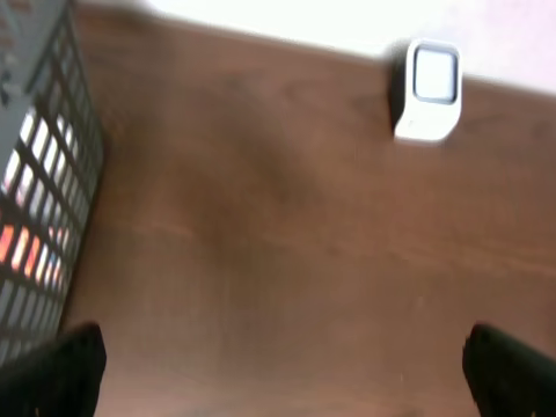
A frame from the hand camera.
Operator: Out of the spot at x=327, y=320 and the spot at x=319, y=121, which one is the farther away?
Robot: spot at x=319, y=121
Operator: Out of the spot at x=383, y=392 and the spot at x=539, y=155, which one is the farther away?
Robot: spot at x=539, y=155
Operator: Out of the spot at x=45, y=204 and the spot at x=330, y=262, which one is the farther away?
Robot: spot at x=330, y=262
Operator: How far is the spot at x=272, y=158 from me, looking through this camera, in centimeters?
Robot: 53.1
